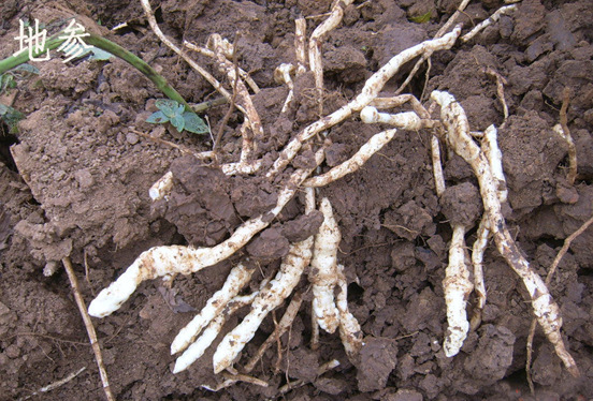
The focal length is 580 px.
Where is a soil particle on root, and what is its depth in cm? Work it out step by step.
Location: (461, 204)
Edges: (460, 183), (464, 226)
Size in the image = sqrt((464 - 460)^2 + (226 - 183)^2) = 43 px
Actual size: about 2.5 cm
Depth = focal length * actual size / size in the image = 580 * 2.5 / 43 = 33.7 cm
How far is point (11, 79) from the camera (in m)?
0.358
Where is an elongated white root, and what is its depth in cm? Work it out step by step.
Location: (500, 225)
Edges: (435, 90), (575, 375)
Size in the image = sqrt((575 - 435)^2 + (375 - 90)^2) = 318 px
Actual size: about 18.1 cm
Depth = focal length * actual size / size in the image = 580 * 18.1 / 318 = 33.0 cm
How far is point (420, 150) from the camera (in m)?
0.354
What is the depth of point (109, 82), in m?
0.365
